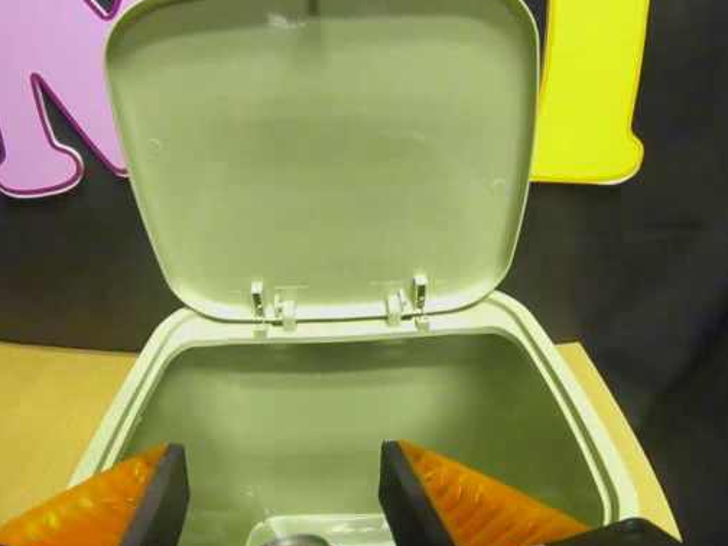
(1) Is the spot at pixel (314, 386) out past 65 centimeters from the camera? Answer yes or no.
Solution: no
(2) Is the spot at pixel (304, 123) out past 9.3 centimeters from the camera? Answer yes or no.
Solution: yes
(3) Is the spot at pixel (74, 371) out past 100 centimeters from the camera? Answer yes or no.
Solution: no
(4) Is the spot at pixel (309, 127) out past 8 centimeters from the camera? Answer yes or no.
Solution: yes
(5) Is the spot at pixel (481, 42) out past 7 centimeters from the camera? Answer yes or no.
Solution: yes
